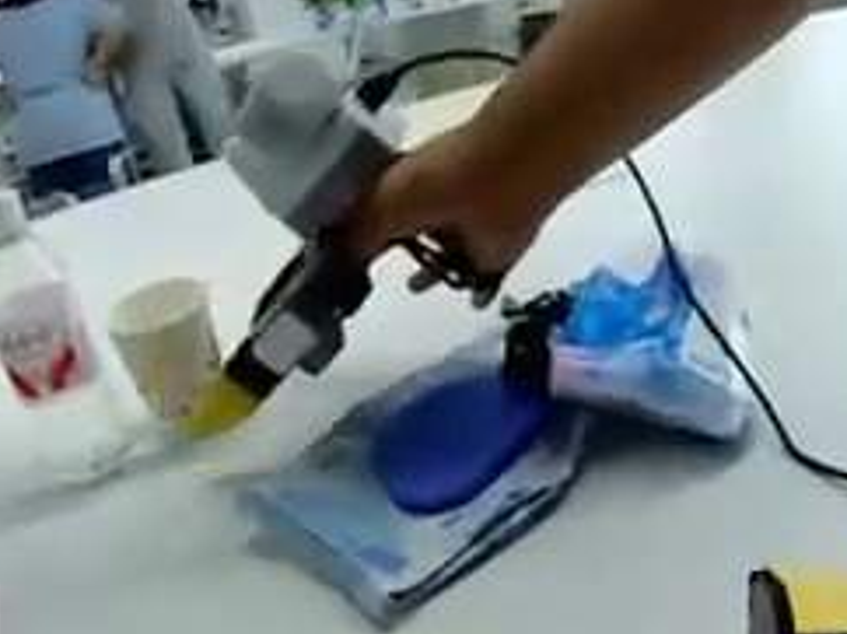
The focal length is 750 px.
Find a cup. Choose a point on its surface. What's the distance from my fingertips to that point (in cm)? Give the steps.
Where the fingertips would meet: at (335, 560), depth ≈ 12.4 cm
Cup: at (173, 373), depth ≈ 42.3 cm
Forward = object depth - fingertip depth = 42.3 - 12.4 = 29.9 cm
Right of the fingertips ≈ -10.0 cm
Down from the fingertips ≈ 0.7 cm
Total distance = √(forward² + right² + down²) = √(29.9² + (-10.0)² + 0.7²) = 31.5 cm
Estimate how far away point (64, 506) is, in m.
0.403
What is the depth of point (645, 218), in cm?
59.5
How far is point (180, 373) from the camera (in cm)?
42.5
